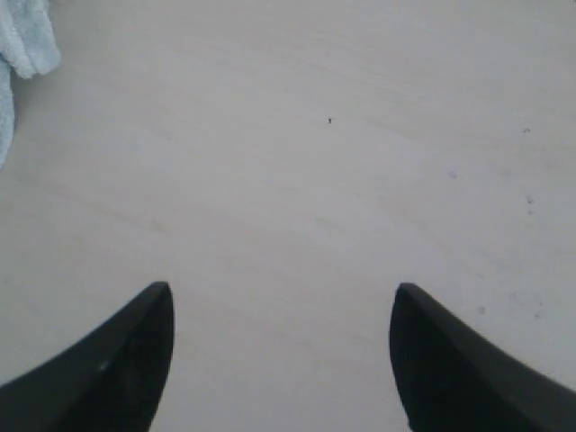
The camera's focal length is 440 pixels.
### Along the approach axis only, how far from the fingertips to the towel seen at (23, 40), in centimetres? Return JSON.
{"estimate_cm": 19.3}

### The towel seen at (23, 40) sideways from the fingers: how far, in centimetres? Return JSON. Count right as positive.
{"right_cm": -16.0}

